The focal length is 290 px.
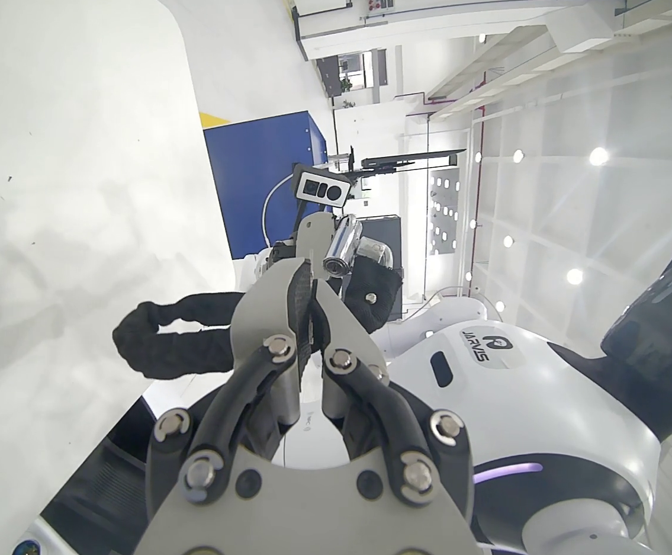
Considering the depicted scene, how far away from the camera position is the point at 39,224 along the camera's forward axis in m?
0.247

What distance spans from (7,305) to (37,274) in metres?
0.040

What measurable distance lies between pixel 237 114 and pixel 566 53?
5.090 metres

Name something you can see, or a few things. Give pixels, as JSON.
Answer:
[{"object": "lock", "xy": [341, 250]}]

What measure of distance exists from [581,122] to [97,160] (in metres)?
6.145

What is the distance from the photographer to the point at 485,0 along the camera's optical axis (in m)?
4.133

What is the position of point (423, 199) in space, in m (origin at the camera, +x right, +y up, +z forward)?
(2.028, 1.799, 6.754)

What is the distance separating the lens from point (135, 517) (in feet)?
1.881

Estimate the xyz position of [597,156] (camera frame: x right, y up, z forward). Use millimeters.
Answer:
(3781, 1748, 4147)

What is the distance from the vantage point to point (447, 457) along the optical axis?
0.219 ft

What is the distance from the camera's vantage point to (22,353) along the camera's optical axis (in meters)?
0.220

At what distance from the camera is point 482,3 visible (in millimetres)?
4136

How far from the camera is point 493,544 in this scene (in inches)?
12.02

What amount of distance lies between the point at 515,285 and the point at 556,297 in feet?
3.251

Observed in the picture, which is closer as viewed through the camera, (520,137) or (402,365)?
(402,365)

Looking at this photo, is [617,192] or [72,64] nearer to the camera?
[72,64]

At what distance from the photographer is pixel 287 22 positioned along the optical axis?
4.326 meters
